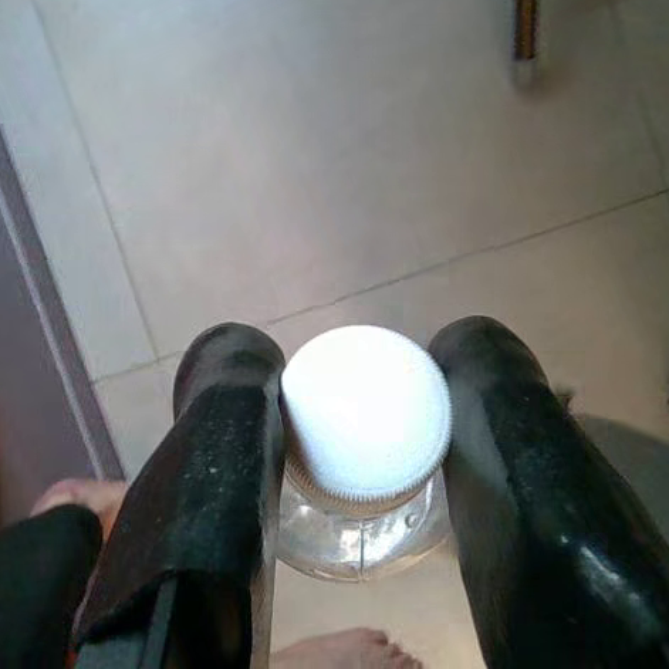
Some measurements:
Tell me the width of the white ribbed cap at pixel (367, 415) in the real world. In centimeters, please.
2.2
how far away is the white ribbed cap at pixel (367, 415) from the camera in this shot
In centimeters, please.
8.1
